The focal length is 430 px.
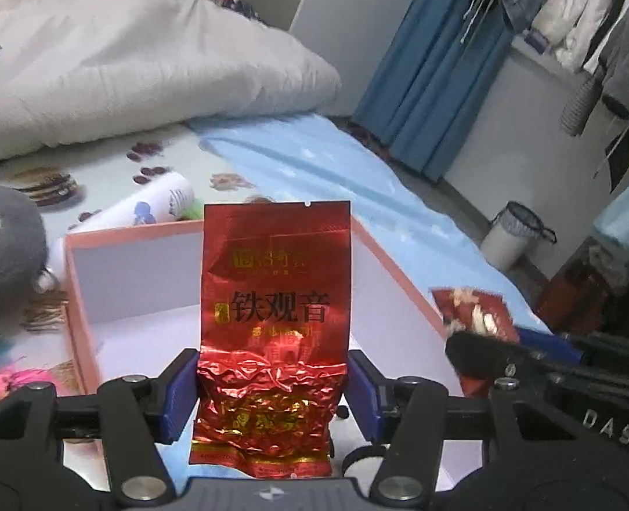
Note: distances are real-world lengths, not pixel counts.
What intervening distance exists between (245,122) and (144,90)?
0.271 meters

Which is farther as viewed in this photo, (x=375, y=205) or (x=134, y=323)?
(x=375, y=205)

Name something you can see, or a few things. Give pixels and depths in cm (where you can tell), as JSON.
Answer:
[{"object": "red tea packet", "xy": [275, 312], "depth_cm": 14.7}, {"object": "pink box", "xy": [83, 300]}]

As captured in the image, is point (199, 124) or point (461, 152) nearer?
point (199, 124)

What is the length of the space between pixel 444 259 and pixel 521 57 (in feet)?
5.713

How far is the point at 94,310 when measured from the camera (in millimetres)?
365

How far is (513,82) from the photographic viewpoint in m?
1.937

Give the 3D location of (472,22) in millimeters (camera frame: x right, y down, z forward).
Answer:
(700, -996, 1594)

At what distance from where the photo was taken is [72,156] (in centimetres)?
54.1

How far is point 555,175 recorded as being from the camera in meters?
1.909

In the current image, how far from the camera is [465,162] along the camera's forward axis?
2.261m

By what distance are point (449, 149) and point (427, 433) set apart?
232.3 cm

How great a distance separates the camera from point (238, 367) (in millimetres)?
142

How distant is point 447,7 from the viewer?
6.204ft

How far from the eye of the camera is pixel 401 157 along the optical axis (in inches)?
90.24

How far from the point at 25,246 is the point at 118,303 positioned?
10.5 centimetres

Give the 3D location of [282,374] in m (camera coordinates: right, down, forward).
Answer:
(-0.010, 0.040, 0.141)

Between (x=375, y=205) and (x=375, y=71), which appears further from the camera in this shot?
(x=375, y=71)
